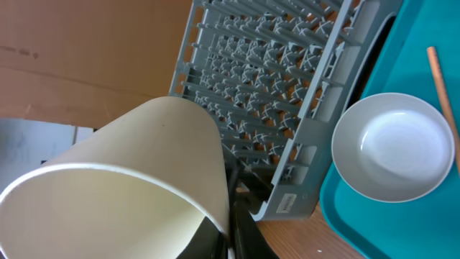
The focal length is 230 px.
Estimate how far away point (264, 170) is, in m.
0.423
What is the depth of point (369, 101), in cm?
27.6
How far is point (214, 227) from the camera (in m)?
0.070
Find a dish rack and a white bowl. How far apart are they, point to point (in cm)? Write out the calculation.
Dish rack: at (274, 53), depth ≈ 45.9 cm
White bowl: at (393, 147), depth ≈ 28.5 cm
Offset across the image ≈ 20.5 cm
Depth offset = 45.9 − 28.5 = 17.4 cm
Straight-line distance = √(offset across the image² + depth offset²) = √(20.5² + 17.4²) = 26.9 cm
